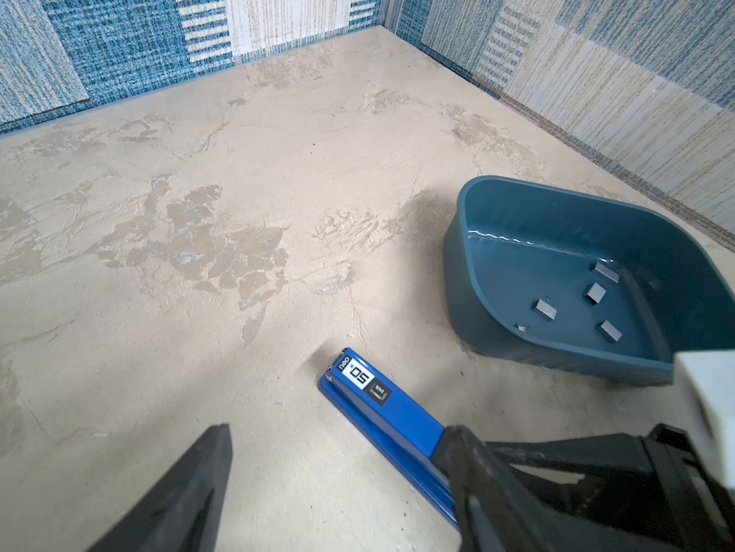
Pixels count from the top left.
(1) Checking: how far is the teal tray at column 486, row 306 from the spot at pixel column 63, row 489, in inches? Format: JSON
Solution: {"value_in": 11.7}
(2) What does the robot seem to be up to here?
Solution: Apparently picking up a stapler
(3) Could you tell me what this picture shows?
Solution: A dark gripper is beside a blue stapler on a beige, marbled surface, with a teal container holding a few small grey pieces nearby and patterned blue and cream walls behind.
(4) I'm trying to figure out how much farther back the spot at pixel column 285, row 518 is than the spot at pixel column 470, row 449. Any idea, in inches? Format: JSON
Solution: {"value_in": 4.4}
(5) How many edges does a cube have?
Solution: A cube has twelve edges.
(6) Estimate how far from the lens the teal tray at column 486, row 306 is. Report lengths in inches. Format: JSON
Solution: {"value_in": 9.2}
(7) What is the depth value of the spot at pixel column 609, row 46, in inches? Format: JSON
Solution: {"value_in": 18.4}
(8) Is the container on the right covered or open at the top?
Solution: Open at the top
